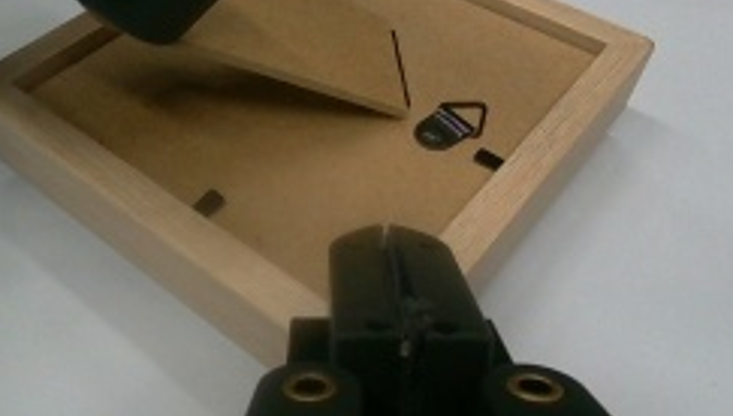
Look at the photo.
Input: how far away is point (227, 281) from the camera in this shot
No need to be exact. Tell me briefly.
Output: 118 millimeters, roughly.
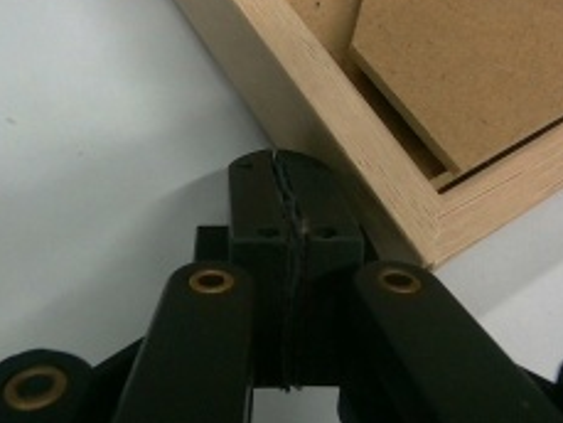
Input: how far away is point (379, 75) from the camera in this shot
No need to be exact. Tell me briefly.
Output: 117 millimeters, roughly.
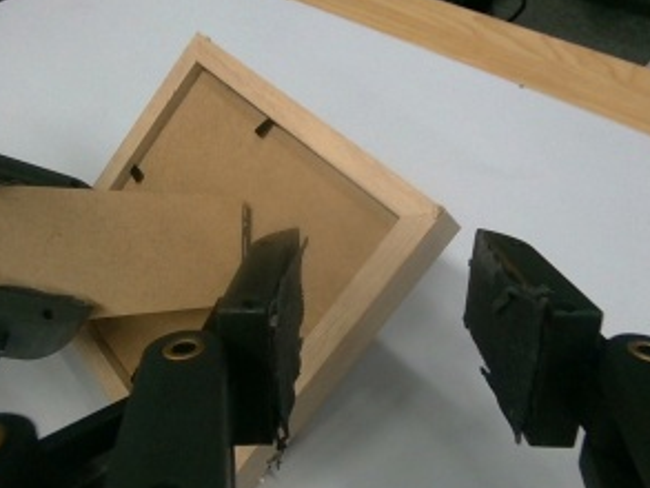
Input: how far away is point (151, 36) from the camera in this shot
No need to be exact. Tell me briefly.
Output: 361 millimeters, roughly.
